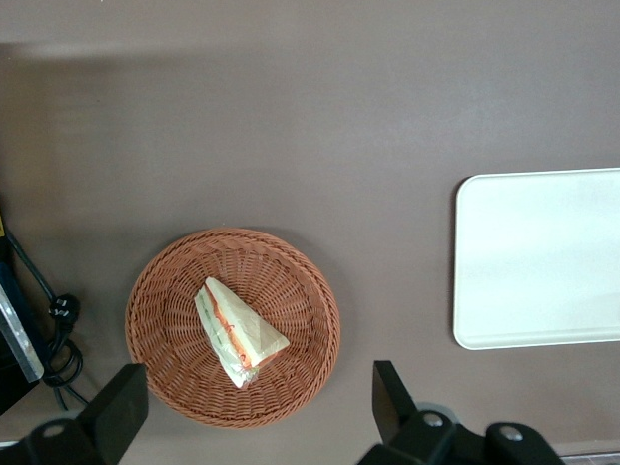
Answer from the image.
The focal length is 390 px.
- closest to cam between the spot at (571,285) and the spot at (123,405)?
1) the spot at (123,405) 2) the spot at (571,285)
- 1
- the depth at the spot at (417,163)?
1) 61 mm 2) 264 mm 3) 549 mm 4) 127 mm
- 3
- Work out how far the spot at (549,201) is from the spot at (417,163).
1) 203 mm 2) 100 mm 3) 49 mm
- 1
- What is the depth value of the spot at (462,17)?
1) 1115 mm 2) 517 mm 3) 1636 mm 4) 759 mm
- 2
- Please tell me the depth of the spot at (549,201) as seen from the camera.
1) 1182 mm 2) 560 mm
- 2
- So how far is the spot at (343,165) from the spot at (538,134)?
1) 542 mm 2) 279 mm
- 2
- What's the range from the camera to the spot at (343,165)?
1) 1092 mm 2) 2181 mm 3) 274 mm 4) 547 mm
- 4
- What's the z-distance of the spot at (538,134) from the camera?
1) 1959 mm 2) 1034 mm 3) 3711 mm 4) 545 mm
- 4
